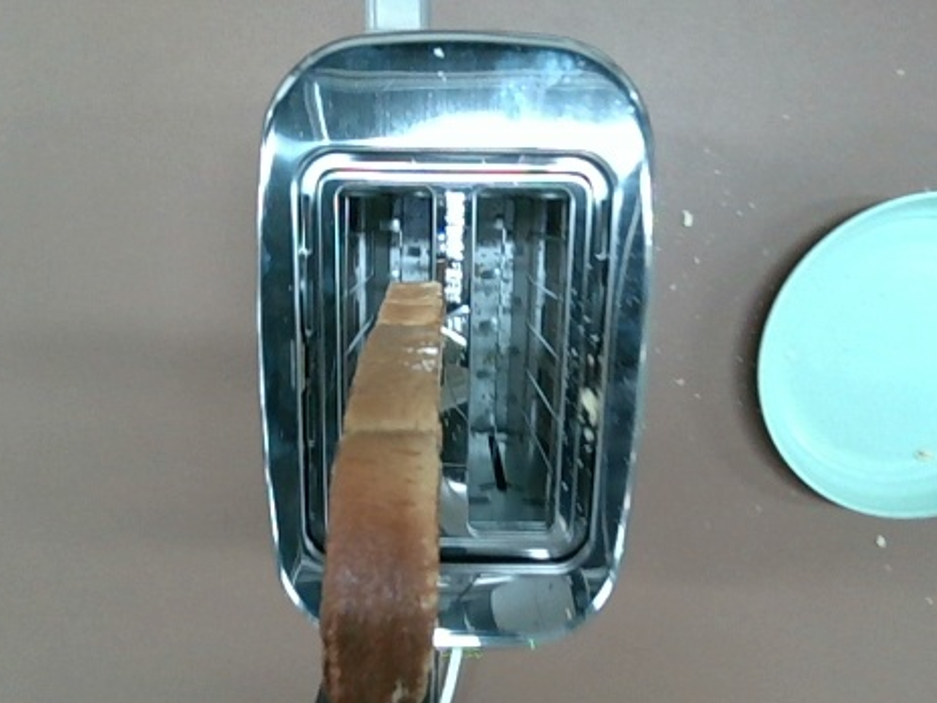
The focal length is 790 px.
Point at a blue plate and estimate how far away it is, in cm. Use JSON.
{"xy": [915, 372], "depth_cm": 48.1}
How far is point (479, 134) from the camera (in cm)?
28.2
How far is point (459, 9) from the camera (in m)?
0.442
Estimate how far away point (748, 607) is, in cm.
52.7
